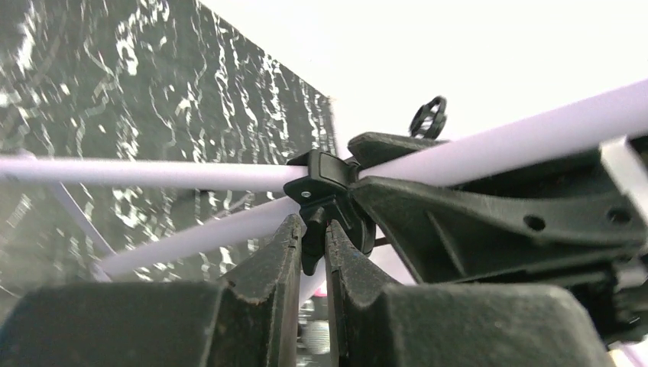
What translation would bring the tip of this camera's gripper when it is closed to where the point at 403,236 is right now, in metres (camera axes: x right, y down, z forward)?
(0.045, 0.007, 0.014)

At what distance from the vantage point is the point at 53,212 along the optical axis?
0.965 ft

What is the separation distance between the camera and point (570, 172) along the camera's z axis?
167mm

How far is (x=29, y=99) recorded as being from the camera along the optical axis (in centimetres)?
30.3

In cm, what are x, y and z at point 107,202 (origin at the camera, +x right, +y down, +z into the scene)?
(-21.6, 1.6, 33.6)

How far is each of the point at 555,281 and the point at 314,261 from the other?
11.7 centimetres

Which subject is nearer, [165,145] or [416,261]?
[416,261]

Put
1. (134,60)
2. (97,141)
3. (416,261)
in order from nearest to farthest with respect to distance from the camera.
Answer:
1. (416,261)
2. (97,141)
3. (134,60)

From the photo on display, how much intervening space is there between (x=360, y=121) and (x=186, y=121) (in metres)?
0.535

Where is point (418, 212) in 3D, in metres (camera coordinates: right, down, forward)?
(0.045, 0.011, 0.149)

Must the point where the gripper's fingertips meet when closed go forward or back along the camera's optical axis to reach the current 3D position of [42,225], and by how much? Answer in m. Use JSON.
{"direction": "forward", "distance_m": 0.135}

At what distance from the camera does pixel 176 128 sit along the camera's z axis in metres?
0.439

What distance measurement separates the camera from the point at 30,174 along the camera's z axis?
0.560ft

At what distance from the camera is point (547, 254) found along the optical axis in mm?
149

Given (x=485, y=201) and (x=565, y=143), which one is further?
(x=485, y=201)

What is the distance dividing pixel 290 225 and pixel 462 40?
2.704ft

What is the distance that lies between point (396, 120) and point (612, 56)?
0.426m

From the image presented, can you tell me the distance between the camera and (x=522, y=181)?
173mm

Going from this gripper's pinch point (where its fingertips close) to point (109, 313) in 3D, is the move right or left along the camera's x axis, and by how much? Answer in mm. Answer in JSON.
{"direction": "left", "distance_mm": 18}

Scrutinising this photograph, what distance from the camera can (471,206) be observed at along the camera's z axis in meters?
0.141

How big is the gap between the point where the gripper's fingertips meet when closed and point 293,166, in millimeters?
29

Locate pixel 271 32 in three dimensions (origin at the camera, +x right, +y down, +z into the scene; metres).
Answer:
(-0.094, -0.313, 0.669)

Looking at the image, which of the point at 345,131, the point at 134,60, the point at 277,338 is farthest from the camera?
the point at 345,131

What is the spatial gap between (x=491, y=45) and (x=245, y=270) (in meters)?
0.846

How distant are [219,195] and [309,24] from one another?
415 mm

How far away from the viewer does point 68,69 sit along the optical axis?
339 millimetres

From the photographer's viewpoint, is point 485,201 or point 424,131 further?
point 424,131
